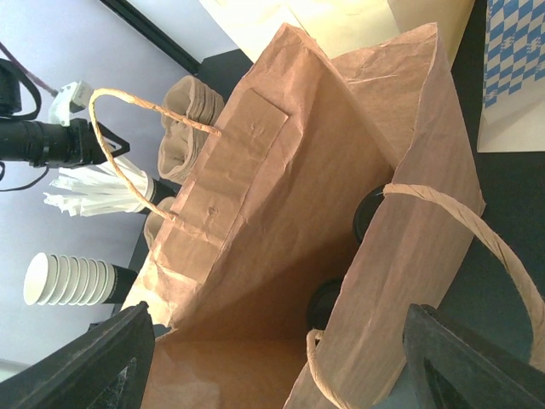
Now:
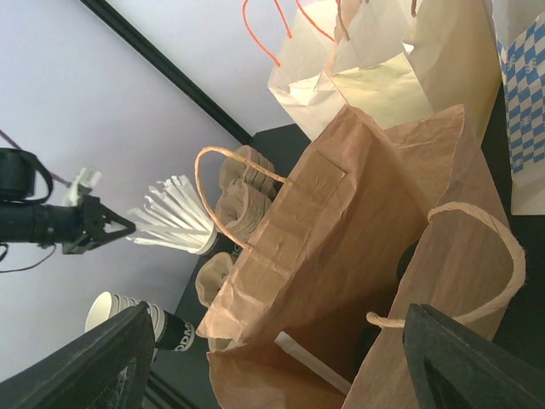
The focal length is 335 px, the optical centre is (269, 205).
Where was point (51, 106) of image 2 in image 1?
out of view
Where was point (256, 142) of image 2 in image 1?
[203, 71]
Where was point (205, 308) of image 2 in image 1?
hidden
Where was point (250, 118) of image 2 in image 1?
[195, 42]
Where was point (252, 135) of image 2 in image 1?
[200, 61]
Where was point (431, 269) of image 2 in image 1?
[385, 250]
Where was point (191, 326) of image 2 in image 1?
hidden
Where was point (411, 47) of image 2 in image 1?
out of view
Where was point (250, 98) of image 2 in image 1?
[192, 15]
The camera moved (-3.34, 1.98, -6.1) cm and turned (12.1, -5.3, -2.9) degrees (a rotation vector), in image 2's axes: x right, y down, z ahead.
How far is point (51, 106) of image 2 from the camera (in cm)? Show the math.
Match in image 1: out of view, so can't triangulate
Depth by eye ≈ 71.9 cm
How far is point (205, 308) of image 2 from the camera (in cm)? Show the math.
Match in image 1: hidden, so can't triangulate
Depth by eye ≈ 78.1 cm
